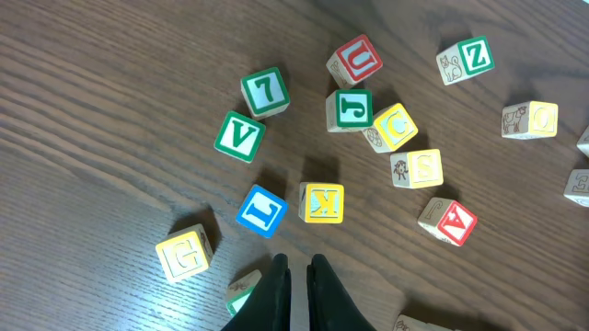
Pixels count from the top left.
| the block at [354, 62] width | 3.9 centimeters. |
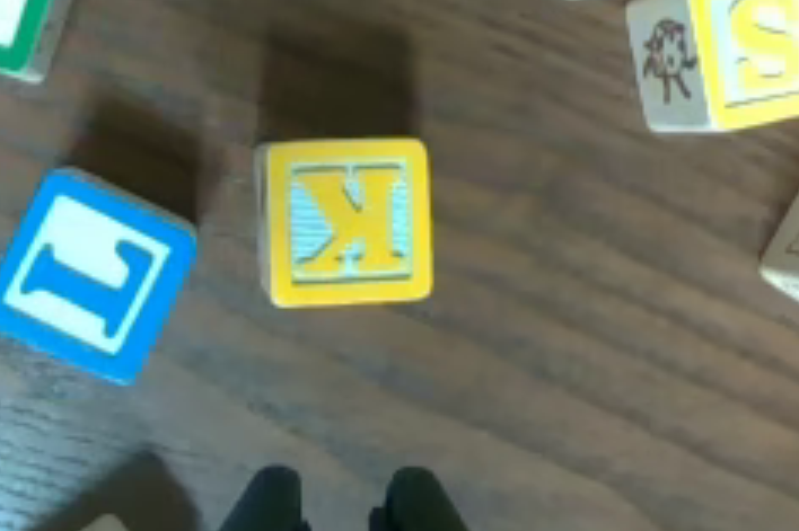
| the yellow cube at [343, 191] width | 3.1 centimeters. |
